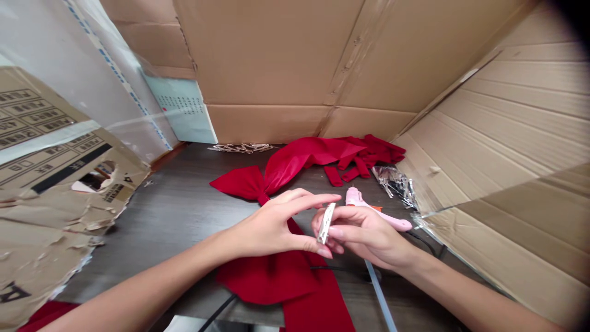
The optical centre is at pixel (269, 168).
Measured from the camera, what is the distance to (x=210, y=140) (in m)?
0.500

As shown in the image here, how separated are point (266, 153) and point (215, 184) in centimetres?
21.9

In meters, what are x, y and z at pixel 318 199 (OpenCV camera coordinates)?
(0.058, 0.049, 0.176)

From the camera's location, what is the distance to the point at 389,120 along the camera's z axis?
464 mm

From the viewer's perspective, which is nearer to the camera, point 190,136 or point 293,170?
point 293,170

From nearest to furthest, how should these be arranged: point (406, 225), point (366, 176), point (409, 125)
point (406, 225) → point (366, 176) → point (409, 125)

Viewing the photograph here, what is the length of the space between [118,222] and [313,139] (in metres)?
0.488

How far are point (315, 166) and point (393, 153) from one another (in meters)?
0.237

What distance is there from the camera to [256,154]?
475 millimetres

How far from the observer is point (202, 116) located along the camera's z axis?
0.426 m

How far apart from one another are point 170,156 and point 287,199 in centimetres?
44.2

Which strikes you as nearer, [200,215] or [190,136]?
[200,215]

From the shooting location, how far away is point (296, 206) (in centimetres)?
17.0

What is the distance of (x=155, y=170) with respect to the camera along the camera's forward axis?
1.273 feet

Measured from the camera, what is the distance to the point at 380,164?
1.610ft

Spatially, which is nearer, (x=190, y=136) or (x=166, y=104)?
(x=166, y=104)

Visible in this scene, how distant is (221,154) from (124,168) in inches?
8.59

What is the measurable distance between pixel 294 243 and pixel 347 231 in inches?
2.36

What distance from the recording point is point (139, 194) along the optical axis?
31.7cm

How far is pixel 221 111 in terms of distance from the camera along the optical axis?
1.265ft

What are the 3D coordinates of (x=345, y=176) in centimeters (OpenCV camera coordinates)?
(20.3, 2.8, 39.5)

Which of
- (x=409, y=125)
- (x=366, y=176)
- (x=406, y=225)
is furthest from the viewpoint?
(x=409, y=125)

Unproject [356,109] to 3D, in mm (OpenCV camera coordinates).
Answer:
(258, -230, 440)
